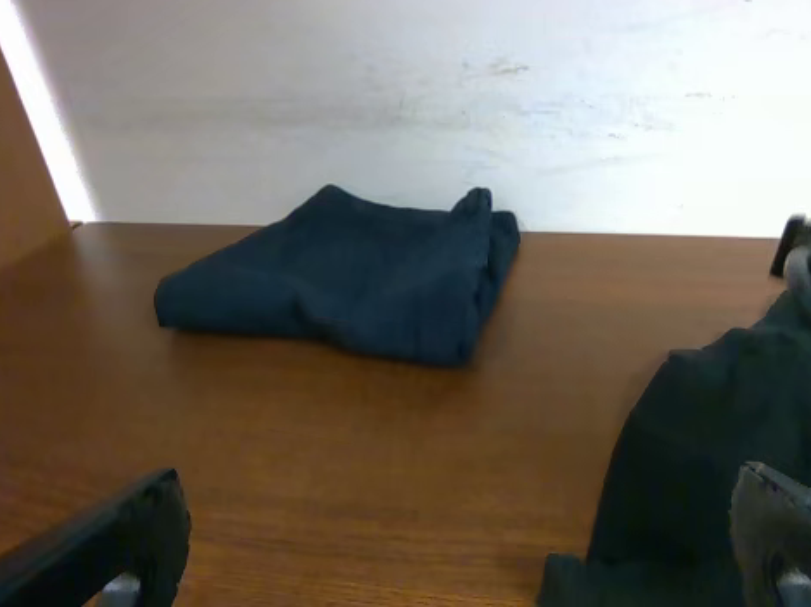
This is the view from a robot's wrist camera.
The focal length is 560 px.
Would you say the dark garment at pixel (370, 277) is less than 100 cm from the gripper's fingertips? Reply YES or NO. YES
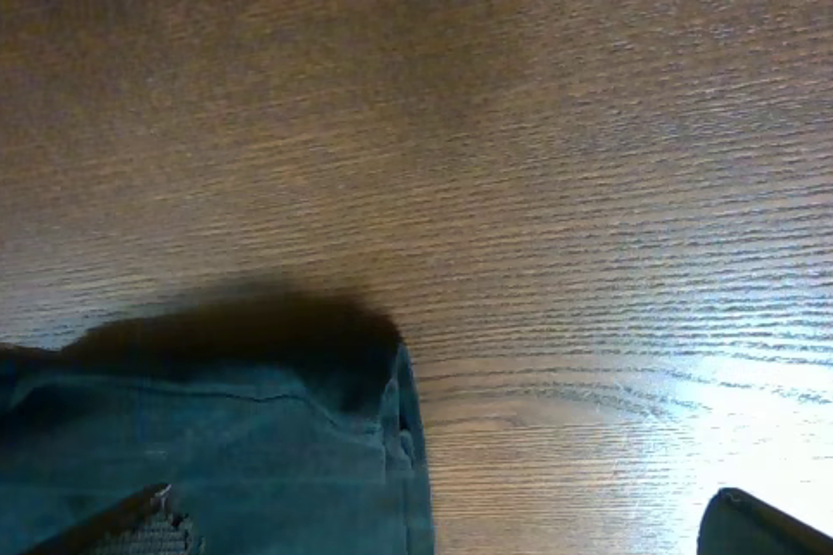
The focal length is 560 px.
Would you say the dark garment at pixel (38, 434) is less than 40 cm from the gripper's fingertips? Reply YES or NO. YES
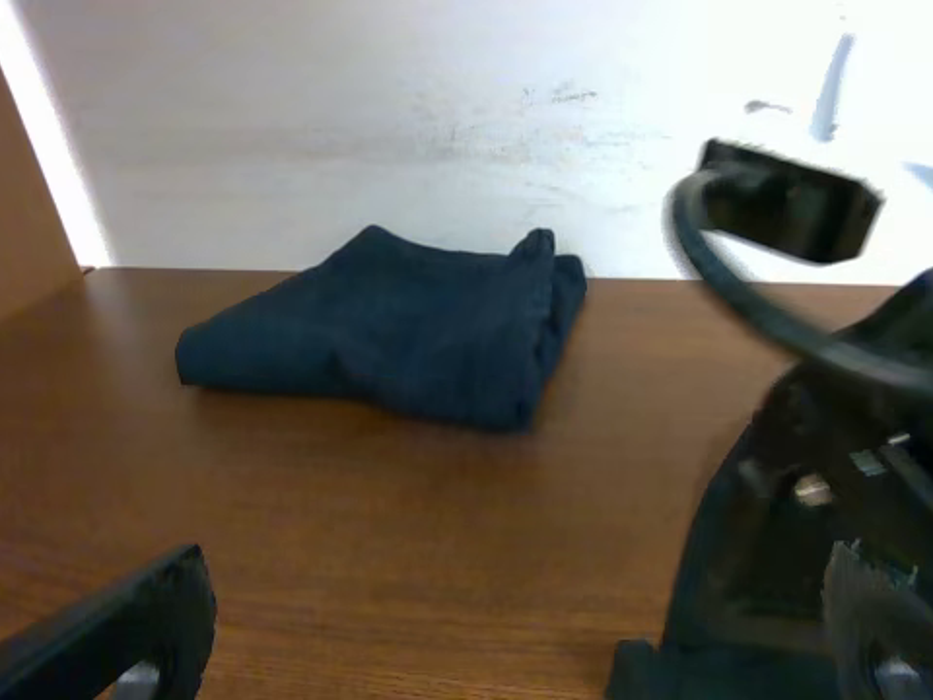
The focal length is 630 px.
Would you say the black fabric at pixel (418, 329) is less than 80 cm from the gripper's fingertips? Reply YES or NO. YES
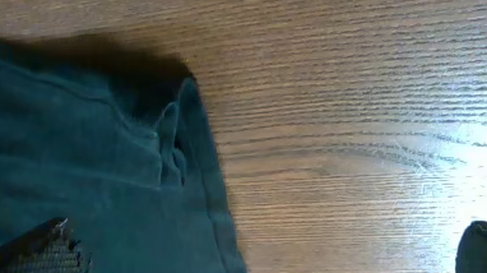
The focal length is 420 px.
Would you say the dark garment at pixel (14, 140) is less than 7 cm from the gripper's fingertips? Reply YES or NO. NO
